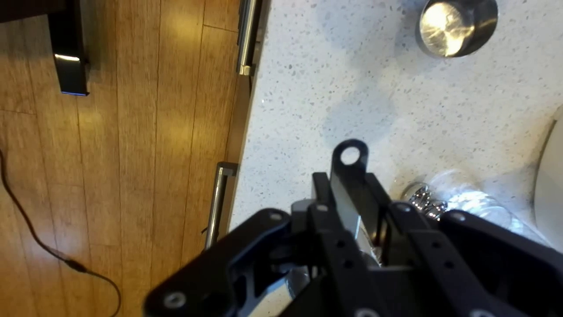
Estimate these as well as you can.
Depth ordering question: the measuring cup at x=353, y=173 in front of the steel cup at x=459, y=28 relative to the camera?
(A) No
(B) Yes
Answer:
B
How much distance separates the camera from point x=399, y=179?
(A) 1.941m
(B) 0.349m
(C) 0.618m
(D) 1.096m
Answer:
B
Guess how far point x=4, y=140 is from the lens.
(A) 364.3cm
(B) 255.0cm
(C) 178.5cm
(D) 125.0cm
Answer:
D
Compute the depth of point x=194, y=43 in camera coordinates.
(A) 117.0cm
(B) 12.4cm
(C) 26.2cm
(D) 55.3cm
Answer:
A
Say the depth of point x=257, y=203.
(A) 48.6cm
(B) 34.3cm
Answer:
B
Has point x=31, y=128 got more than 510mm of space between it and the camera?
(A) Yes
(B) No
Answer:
A
